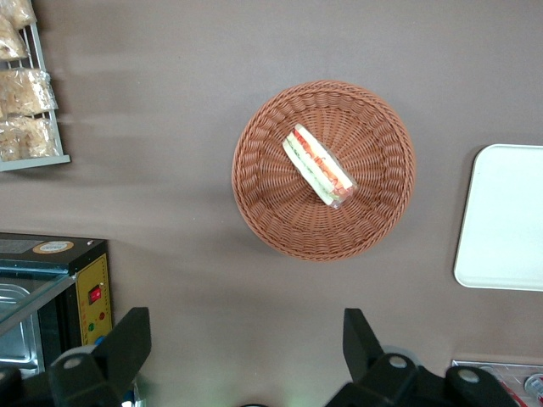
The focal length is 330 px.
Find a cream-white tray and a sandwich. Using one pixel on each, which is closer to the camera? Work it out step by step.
Cream-white tray: at (509, 220), depth ≈ 59.0 cm
Sandwich: at (318, 165), depth ≈ 49.1 cm
Comparison: 49.1 < 59.0
Closer: sandwich
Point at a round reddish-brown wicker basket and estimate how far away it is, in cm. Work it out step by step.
Position in the image: (254, 195)
Edges: (283, 251), (364, 89)
Span in the image = √((364 - 283)² + (251 - 89)²) = 181 px
Actual span ≈ 29.2 cm
Distance = focal length · actual span / span in the image = 330 · 29.2 / 181 = 53.2 cm
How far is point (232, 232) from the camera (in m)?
0.62
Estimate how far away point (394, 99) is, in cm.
55.4
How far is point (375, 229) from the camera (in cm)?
56.3
